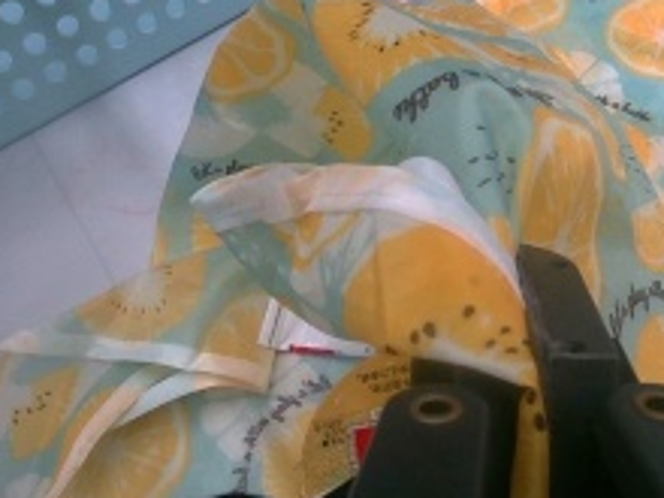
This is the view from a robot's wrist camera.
- point 152,31 ↔ point 614,439 distance (cm): 30
- depth of point 363,236 (cm): 9
- point 110,52 → point 354,360 length (cm): 19
- point 110,52/point 354,360 closer to camera: point 354,360
